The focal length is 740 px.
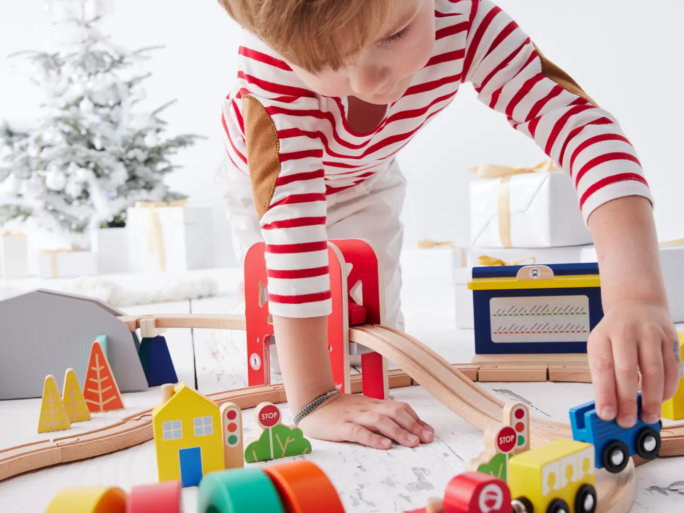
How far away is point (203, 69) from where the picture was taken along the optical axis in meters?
3.49

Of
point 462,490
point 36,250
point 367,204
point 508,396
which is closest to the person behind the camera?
point 462,490

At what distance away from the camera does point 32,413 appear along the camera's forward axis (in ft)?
2.70

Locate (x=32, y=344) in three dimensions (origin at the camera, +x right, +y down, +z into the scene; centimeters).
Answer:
(-38, 11, 91)

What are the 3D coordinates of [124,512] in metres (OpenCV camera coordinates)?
(-0.11, 0.12, 0.36)

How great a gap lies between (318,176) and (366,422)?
0.24 m

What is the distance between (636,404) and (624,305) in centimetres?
8

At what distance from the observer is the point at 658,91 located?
6.86 feet

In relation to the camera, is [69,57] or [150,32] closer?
[69,57]

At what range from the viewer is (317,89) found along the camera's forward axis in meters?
0.57

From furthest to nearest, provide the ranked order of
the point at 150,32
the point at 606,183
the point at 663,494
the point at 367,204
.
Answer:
1. the point at 150,32
2. the point at 367,204
3. the point at 606,183
4. the point at 663,494

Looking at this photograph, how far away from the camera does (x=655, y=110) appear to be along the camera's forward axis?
6.89 feet

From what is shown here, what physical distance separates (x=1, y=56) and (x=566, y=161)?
3.51 m

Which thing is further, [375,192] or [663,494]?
[375,192]

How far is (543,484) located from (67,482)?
37cm

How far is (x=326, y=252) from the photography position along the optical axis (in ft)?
2.33

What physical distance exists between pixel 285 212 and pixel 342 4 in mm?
268

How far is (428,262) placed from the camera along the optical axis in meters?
2.25

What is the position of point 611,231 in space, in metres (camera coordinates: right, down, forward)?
(0.21, -0.02, 0.58)

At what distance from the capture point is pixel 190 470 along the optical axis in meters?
0.52

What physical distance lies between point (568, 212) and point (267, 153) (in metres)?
0.83

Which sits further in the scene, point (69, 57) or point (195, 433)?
point (69, 57)

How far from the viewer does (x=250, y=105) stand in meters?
0.74
